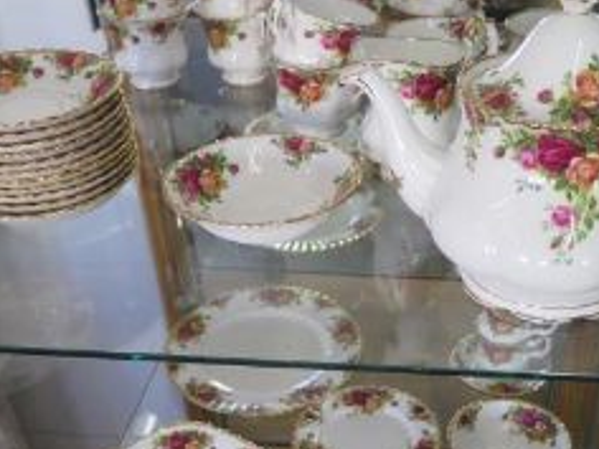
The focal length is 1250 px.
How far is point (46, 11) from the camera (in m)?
1.387
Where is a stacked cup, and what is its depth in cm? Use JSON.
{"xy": [315, 57], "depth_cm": 98.5}
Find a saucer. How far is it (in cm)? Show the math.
Position in the image: (508, 440)
Edge pixels: (450, 437), (569, 445)
Size in pixels = sqrt((569 - 450)**2 + (445 - 437)**2) = 119 px
Physical size ~ 11.8 cm
Distance from the camera = focal length * physical size / size in pixels = 1250 * 11.8 / 119 = 123.9 cm
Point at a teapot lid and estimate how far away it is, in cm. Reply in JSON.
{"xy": [569, 69], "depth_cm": 76.0}
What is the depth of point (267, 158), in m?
0.972
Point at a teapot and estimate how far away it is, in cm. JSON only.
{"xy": [552, 166], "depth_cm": 75.3}
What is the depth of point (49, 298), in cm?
91.3
